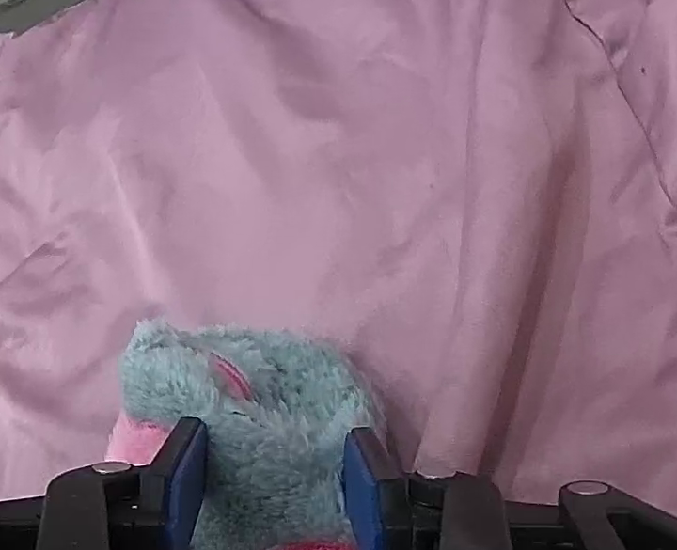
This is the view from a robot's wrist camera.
Of the spot at pixel <30, 463> and the spot at pixel <57, 247>, the one nearer the lens is the spot at pixel <30, 463>.
The real-world distance between the spot at pixel <57, 247> and the spot at pixel <245, 485> is approximately 9 inches.
The camera's distance to the spot at pixel <245, 485> comes out to 5 inches.
The distance from the camera to the spot at pixel <93, 111> is 13 inches.
